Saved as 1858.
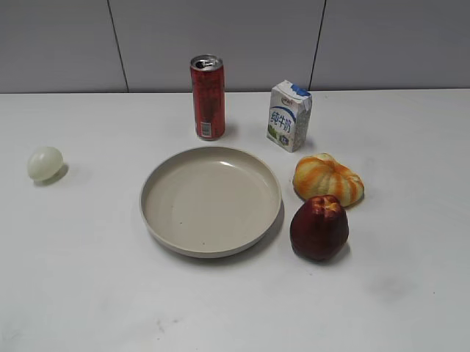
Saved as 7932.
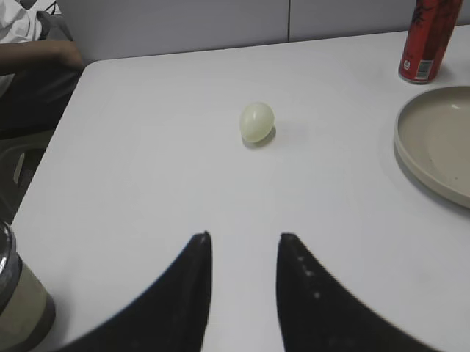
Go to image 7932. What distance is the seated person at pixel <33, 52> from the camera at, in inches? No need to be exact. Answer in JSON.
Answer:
{"value_in": 33}
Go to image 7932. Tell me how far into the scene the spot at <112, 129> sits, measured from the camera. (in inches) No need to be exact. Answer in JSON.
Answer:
{"value_in": 21}
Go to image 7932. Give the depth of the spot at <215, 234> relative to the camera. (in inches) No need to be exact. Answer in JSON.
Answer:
{"value_in": 15}
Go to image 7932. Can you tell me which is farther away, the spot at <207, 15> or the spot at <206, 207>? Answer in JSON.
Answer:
{"value": "spot at <207, 15>"}
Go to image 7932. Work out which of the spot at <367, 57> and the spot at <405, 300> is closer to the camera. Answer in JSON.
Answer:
{"value": "spot at <405, 300>"}
